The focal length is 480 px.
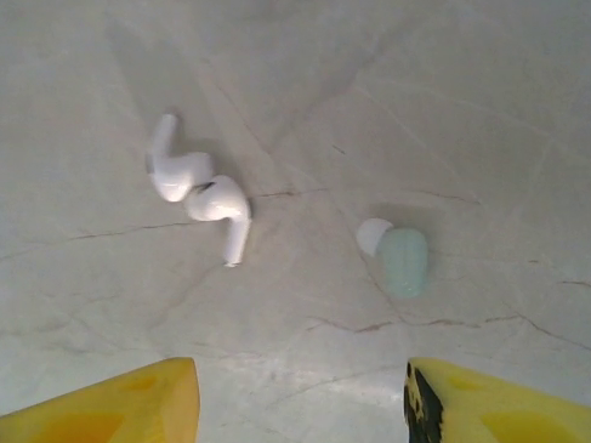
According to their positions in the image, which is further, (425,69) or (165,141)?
(165,141)

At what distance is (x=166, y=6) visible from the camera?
0.176 m

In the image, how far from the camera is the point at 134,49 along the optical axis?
0.184 m

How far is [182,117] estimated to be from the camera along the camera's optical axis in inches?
7.08

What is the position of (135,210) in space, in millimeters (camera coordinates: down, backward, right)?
(-5, -195, -66)

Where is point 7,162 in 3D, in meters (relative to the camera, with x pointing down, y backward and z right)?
(-0.028, -0.219, -0.134)

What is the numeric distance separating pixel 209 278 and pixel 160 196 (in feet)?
0.125

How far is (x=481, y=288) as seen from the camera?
148mm

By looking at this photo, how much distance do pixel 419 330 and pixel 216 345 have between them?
7.9 cm

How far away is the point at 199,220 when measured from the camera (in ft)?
0.602

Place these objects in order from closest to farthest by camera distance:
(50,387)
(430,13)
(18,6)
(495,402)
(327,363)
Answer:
(495,402) → (430,13) → (327,363) → (18,6) → (50,387)

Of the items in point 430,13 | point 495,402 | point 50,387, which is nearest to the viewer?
point 495,402

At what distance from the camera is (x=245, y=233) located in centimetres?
17.2

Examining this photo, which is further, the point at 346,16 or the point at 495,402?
the point at 346,16

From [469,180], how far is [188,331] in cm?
12.1

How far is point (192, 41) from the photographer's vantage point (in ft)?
0.571

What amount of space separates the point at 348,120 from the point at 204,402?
0.125 meters

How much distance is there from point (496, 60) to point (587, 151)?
0.119ft

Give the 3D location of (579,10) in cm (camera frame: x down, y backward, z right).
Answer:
(-5.8, -12.8, 7.8)

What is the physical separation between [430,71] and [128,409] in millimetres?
124

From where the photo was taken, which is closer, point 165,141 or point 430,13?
point 430,13

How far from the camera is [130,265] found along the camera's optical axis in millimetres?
199

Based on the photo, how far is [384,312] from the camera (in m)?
0.161
